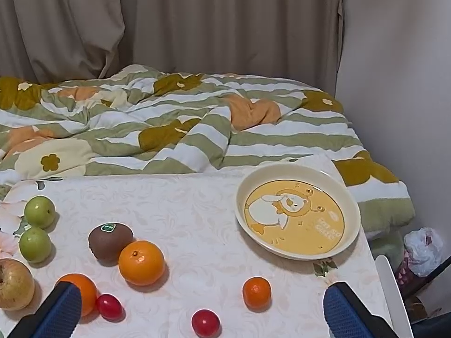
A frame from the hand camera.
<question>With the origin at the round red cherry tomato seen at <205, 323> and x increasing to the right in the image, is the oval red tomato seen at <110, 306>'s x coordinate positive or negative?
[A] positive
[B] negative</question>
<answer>[B] negative</answer>
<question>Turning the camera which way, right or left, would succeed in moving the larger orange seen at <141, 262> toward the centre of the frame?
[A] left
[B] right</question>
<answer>[A] left</answer>
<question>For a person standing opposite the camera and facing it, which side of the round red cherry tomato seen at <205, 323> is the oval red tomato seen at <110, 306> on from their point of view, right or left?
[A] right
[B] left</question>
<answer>[A] right</answer>
